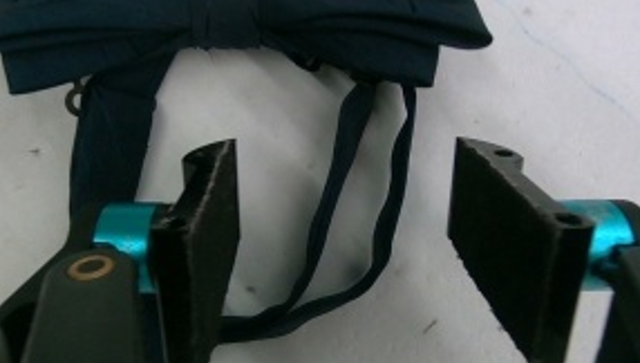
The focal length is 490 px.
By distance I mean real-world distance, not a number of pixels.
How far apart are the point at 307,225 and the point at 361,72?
0.135 ft

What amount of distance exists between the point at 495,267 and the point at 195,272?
0.165 ft

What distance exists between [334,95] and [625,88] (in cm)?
8.0

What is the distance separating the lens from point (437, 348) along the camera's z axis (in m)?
0.125

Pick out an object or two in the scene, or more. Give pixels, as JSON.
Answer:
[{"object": "dark navy bow tie", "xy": [224, 1]}]

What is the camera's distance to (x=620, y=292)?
0.068 meters

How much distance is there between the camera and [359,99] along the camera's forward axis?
0.129 metres

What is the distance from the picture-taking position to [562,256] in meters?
0.070

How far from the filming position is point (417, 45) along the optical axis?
0.371ft

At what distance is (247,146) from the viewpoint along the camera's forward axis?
5.14 inches

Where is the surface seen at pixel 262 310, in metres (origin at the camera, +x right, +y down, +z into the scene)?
(-0.015, 0.033, 0.125)

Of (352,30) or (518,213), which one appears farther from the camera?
(352,30)

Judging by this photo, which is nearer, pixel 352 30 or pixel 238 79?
pixel 352 30

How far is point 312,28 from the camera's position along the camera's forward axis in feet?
0.372

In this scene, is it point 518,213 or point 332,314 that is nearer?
point 518,213

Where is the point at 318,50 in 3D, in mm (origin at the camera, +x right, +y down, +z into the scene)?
(0, -32, 116)

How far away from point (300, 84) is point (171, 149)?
0.040 meters

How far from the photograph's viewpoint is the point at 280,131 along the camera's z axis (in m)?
0.131
